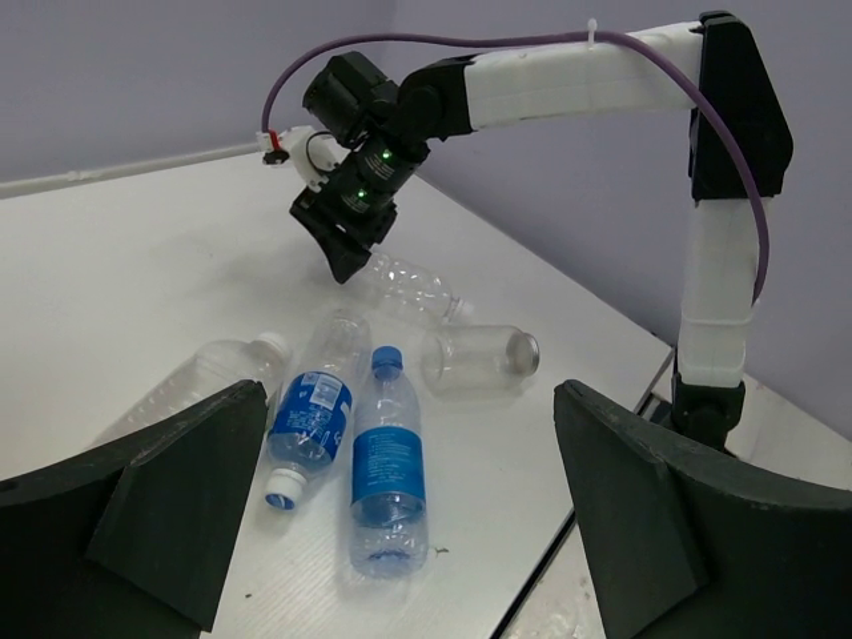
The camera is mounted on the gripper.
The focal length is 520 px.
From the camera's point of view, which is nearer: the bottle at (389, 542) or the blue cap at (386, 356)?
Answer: Closer: the bottle
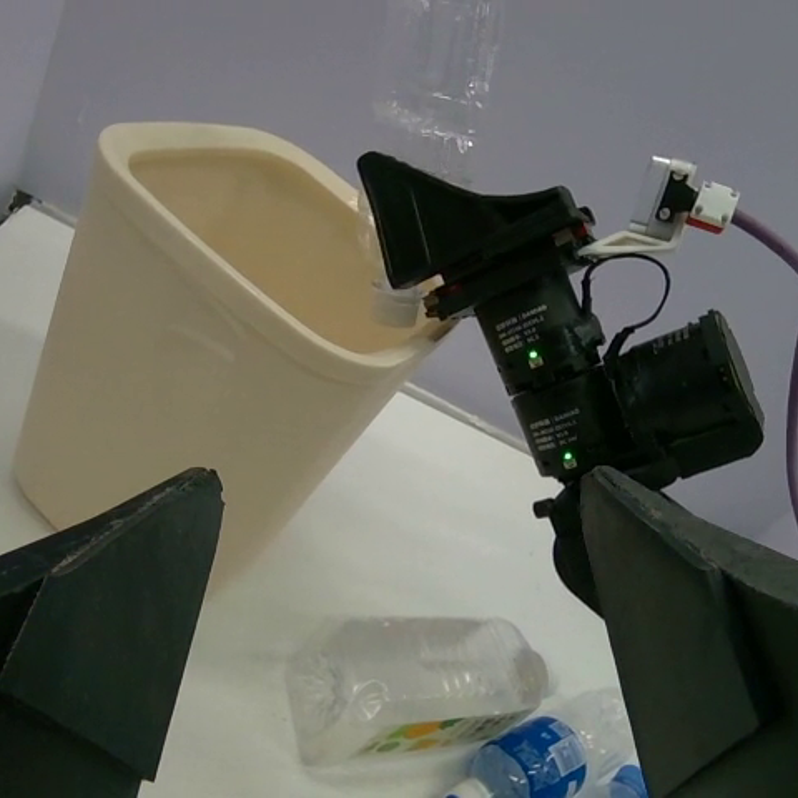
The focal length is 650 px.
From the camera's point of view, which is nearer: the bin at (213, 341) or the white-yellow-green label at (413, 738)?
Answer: Closer: the bin
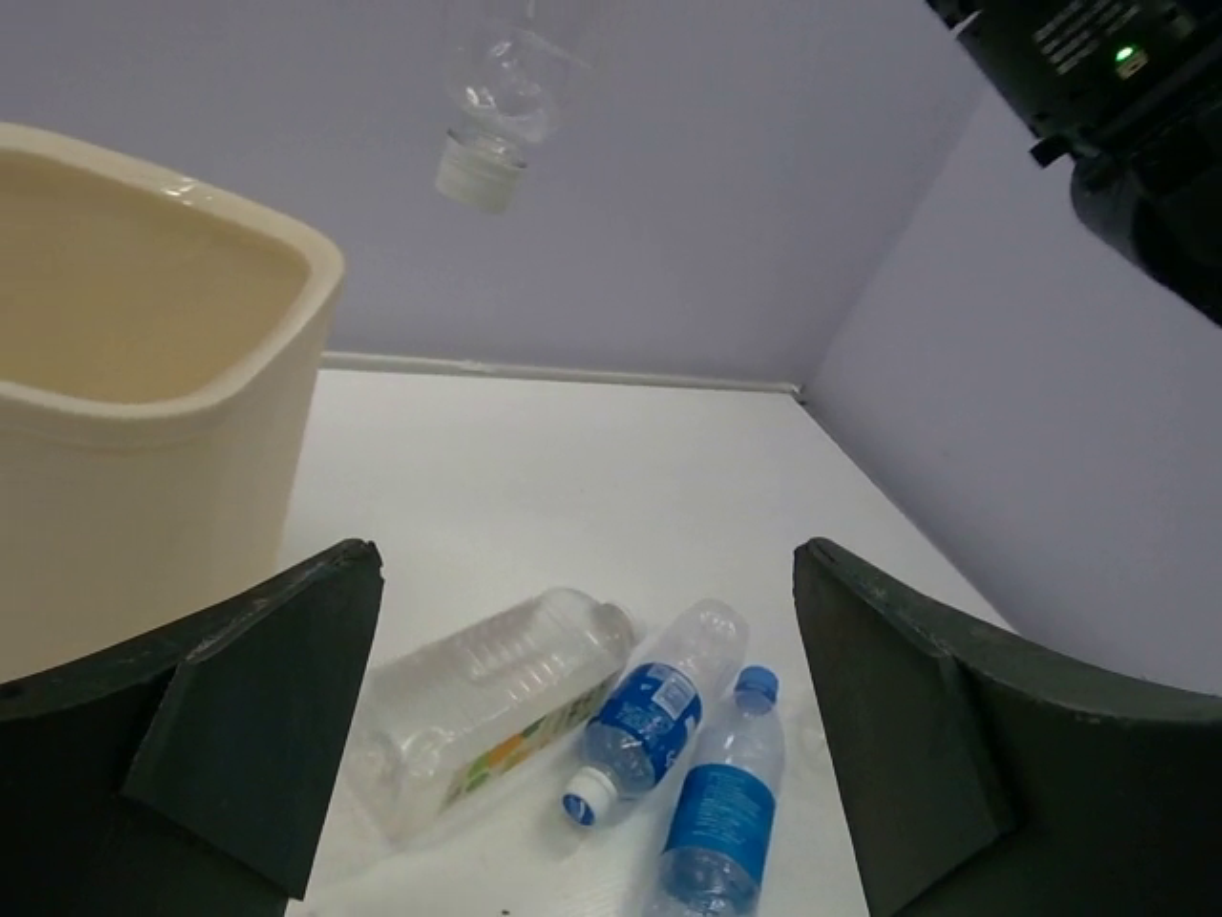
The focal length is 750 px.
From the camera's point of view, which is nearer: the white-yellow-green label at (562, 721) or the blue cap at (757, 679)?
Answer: Closer: the white-yellow-green label
